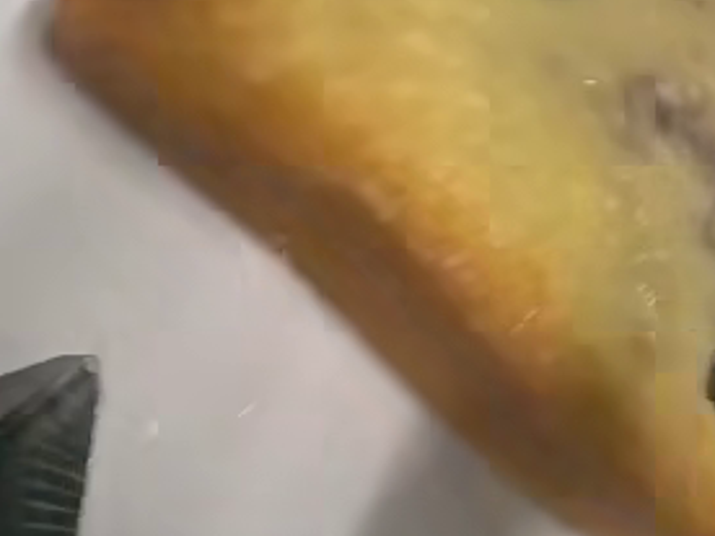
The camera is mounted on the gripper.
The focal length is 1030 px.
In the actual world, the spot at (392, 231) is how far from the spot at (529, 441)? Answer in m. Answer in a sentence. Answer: The spot at (392, 231) and the spot at (529, 441) are 0.028 meters apart.
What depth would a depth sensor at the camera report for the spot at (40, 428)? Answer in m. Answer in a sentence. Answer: The distance between the camera and the spot at (40, 428) comes out to 0.084 meters.
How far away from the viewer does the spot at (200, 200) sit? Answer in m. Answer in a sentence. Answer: Along the camera's viewing axis, the spot at (200, 200) is 0.121 meters out.
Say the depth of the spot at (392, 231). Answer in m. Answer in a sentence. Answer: The depth of the spot at (392, 231) is 0.108 meters.
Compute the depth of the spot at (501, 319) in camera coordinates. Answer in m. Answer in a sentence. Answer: The photo places the spot at (501, 319) at a depth of 0.110 meters.
